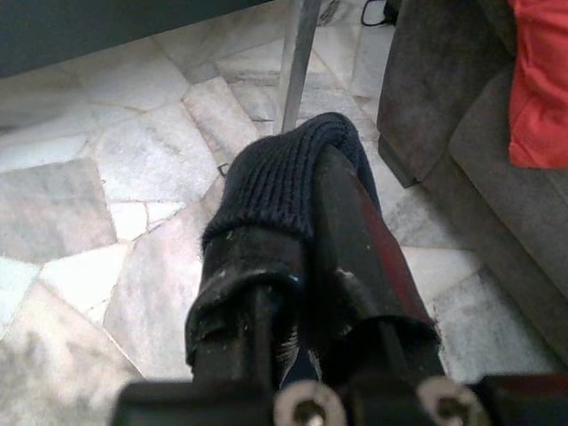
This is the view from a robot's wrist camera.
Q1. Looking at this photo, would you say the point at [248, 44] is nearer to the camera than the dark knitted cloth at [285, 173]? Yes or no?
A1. No

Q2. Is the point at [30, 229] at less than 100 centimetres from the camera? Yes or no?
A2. Yes

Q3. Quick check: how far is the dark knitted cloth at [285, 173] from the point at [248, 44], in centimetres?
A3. 104.2 centimetres

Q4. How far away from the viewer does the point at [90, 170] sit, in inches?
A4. 32.9 inches

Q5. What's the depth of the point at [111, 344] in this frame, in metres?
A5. 0.668 metres

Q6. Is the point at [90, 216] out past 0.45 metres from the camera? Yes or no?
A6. Yes

